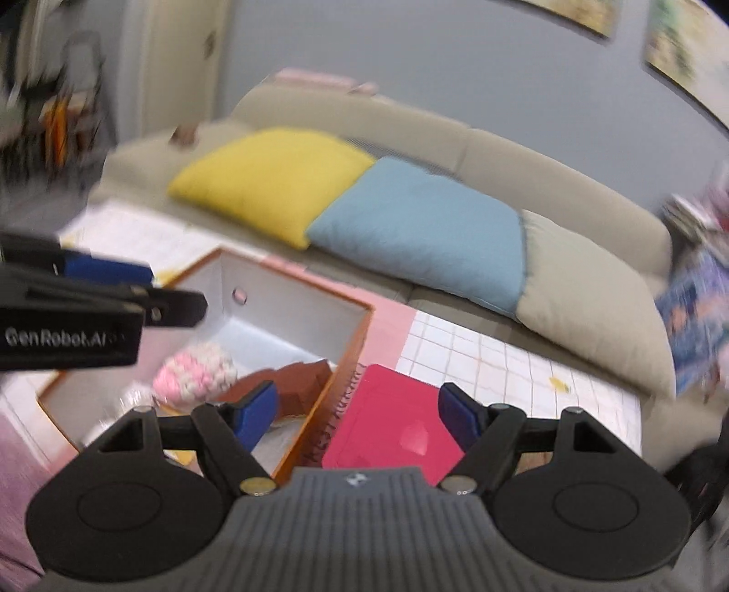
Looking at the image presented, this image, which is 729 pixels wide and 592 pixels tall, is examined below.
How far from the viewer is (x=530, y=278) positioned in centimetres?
61.9

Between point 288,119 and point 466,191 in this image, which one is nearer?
point 466,191

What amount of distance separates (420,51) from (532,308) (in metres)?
1.21

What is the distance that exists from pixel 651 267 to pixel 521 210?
65.9 cm

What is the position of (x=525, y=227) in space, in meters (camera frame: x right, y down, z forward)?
(0.419, -0.199, 0.773)

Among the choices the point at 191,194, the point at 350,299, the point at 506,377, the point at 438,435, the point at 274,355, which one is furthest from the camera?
the point at 191,194

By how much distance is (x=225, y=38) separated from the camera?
210.7 centimetres

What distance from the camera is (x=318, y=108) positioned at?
4.035 feet

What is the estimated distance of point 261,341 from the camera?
1.547 ft

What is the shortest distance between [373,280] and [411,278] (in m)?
0.08

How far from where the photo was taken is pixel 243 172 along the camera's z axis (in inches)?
28.14

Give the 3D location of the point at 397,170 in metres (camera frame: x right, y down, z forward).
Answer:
(0.097, -0.341, 0.812)

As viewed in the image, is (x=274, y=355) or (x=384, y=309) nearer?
(x=274, y=355)

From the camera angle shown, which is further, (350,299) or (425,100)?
(425,100)

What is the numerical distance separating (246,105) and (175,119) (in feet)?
5.22

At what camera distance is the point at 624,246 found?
40.92 inches

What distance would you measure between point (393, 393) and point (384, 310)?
295 millimetres

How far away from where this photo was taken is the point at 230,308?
0.48 m

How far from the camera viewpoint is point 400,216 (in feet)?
2.18

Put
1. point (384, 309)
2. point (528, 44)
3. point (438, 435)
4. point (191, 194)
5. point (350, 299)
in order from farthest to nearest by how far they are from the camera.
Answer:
point (528, 44) → point (191, 194) → point (384, 309) → point (350, 299) → point (438, 435)

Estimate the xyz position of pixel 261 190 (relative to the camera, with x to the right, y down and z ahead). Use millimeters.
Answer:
(-208, -247, 681)

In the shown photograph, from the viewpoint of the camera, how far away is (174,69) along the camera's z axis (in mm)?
1961

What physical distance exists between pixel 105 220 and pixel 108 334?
817 millimetres
